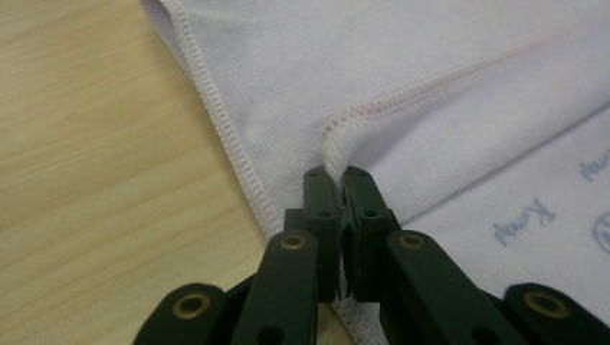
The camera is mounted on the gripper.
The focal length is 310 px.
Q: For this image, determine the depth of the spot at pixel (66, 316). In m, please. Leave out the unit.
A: 0.099
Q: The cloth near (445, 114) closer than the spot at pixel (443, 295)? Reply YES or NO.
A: NO.
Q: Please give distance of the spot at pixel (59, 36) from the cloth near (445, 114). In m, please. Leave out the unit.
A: 0.205
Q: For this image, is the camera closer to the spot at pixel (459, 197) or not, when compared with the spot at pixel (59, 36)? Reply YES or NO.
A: YES.
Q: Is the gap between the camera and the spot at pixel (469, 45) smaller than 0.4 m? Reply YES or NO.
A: YES.
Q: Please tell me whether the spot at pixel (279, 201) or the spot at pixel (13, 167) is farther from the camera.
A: spot at pixel (13, 167)
